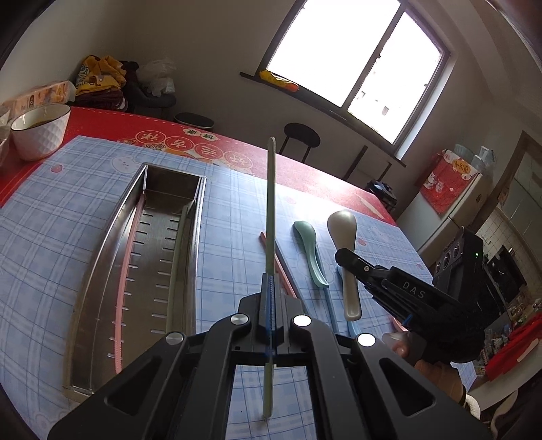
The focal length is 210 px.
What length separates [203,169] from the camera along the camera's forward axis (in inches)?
14.59

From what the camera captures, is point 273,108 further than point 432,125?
No

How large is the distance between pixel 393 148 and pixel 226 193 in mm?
1824

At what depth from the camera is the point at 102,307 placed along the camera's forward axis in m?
0.13

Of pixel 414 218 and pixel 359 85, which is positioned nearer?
pixel 359 85

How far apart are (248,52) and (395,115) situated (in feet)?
4.32

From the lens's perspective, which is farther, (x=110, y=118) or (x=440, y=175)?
(x=440, y=175)

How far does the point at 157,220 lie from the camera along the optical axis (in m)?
0.23

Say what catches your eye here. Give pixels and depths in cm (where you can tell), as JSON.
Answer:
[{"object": "bright window", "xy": [359, 57]}, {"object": "round black stool", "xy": [302, 135], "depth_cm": 120.3}, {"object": "red-edged desk", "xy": [325, 179], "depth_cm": 63.1}]

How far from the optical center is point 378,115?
4.537 feet

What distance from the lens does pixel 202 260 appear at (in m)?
0.23

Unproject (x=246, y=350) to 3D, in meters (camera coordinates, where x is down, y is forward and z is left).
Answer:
(0.047, 0.069, 0.009)

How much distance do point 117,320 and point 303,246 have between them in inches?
10.77

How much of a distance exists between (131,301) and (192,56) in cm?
124.9

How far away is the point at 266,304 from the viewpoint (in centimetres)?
9.5

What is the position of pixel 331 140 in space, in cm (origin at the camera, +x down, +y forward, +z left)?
(-59.6, 133.8, -43.3)

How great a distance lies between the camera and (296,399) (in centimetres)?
14.2

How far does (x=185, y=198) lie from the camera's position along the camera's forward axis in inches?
11.29
